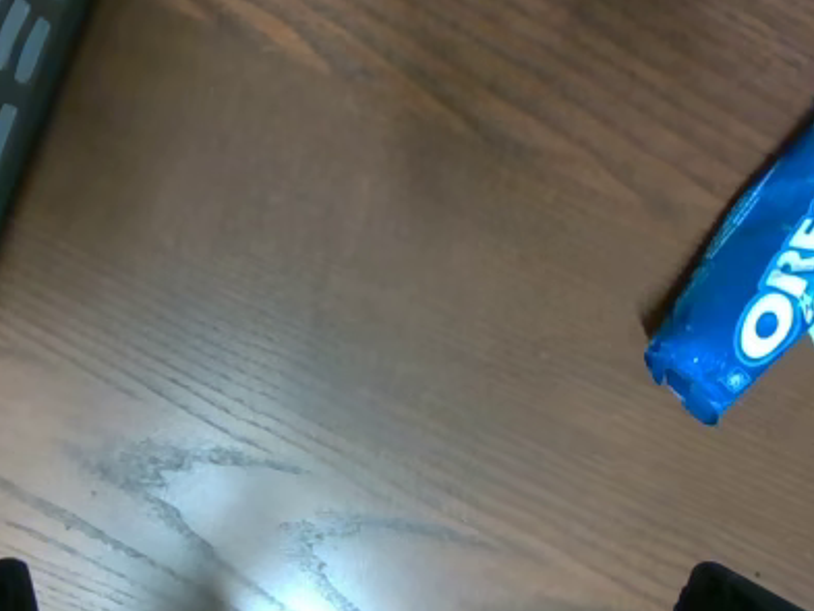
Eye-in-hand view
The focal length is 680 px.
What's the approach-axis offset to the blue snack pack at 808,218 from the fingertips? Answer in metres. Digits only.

0.222

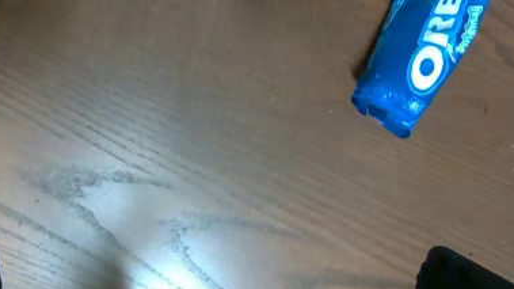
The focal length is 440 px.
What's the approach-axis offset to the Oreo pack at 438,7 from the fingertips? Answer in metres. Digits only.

0.223

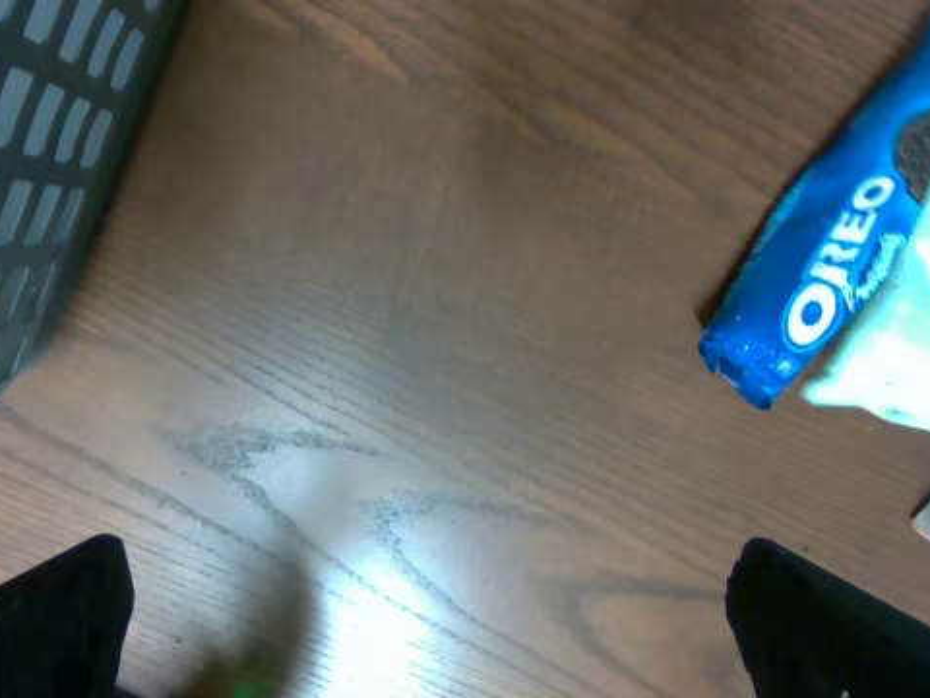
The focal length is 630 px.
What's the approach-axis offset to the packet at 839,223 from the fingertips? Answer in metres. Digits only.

0.218

